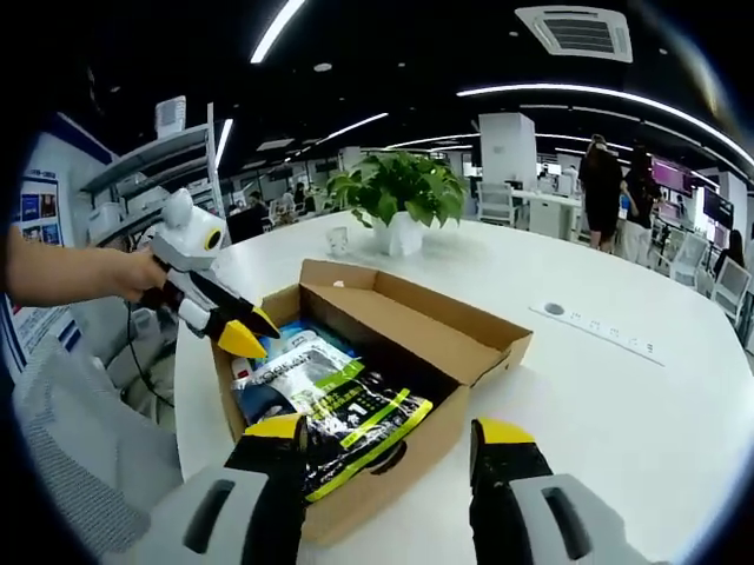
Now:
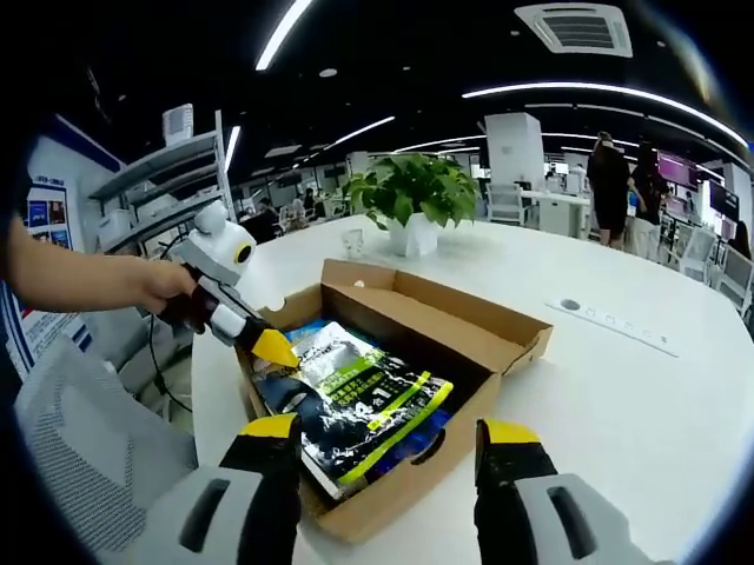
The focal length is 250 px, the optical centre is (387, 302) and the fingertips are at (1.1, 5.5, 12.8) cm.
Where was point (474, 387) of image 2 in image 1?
[440, 399]
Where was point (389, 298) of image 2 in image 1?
[368, 299]
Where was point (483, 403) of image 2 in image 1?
[450, 415]
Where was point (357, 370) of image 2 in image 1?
[334, 384]
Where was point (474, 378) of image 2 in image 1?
[443, 388]
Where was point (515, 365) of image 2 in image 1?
[485, 377]
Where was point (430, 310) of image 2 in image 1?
[409, 312]
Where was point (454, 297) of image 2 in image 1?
[434, 299]
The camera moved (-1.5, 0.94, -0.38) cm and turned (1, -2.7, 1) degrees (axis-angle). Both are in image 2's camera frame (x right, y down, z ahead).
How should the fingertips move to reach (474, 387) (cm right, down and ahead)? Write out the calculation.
Same point in image 1: (440, 399)
Lens distortion: small
With the camera's turn undone = (440, 399) rotated by (-1, 2.7, -1) degrees = (455, 404)
Shift in x = 455 − 474 = -19 px
Pixels from centre = 455 − 387 = 68 px
Depth = (focal length × move right − pixels from centre × move ahead) ÷ shift = (250 × (-1.5) − 68 × (-0.38)) ÷ (-19) = (-375 − (-25.84)) ÷ (-19) = -349.16 ÷ (-19) = 18.4 cm
Right of the camera ≈ 7.0 cm
Down from the camera ≈ 6.8 cm
From the fingertips = (right, down, depth) − fingertips = (7.0, 6.8, 18.4) − (1.1, 5.5, 12.8) = (5.9, 1.3, 5.6) cm
Between the fingers? no
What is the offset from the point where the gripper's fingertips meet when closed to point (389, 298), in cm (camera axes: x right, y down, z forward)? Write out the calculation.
Same point in image 1: (368, 299)
Lens distortion: small
With the camera's turn undone = (368, 299) rotated by (-1, 2.7, -1) degrees = (380, 304)
Shift in x = 380 − 389 = -9 px, too small to triangulate
Depth by eye ≈ 37.8 cm
Right of the camera = (x − centre x) × depth ÷ focal length = (389 − 387) × 37.8 ÷ 250 = 0.3 cm
Down from the camera = (y − centre y) × depth ÷ focal length = (298 − 302) × 37.8 ÷ 250 = -0.6 cm
From the fingertips = (right, down, depth) − fingertips = (0.3, -0.6, 37.8) − (1.1, 5.5, 12.8) = (-0.8, -6.1, 25.0) cm
Between the fingers? no
